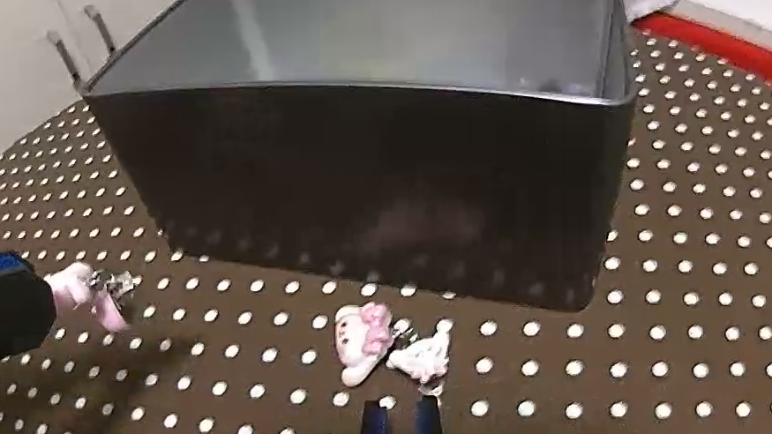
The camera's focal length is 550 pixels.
How much jaw opening does the pink charm seen at (360, 329) require in millimeters? A rough figure will do. Say it as you would aloud.
fifteen millimetres
